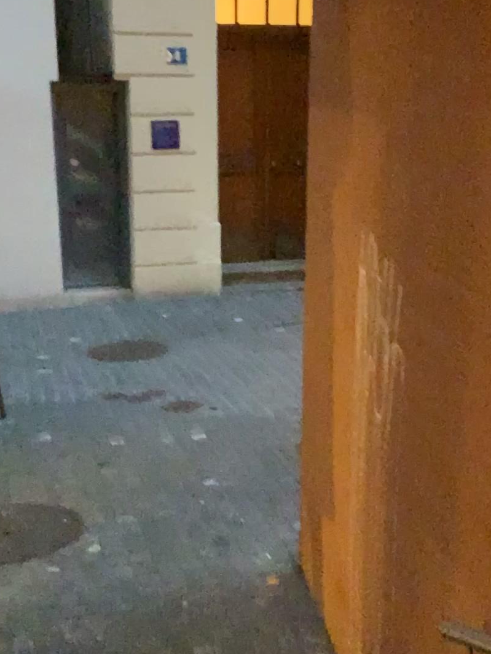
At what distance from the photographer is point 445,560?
246 centimetres

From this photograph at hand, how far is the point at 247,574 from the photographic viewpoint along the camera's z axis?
4.35m

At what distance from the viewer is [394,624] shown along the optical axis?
2.95 metres

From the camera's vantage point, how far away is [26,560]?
4.47 meters

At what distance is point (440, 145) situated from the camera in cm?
239

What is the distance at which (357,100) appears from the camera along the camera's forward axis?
3170 millimetres

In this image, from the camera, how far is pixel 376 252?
9.74 feet

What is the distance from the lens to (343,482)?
3483 millimetres

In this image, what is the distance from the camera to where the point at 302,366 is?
13.2ft
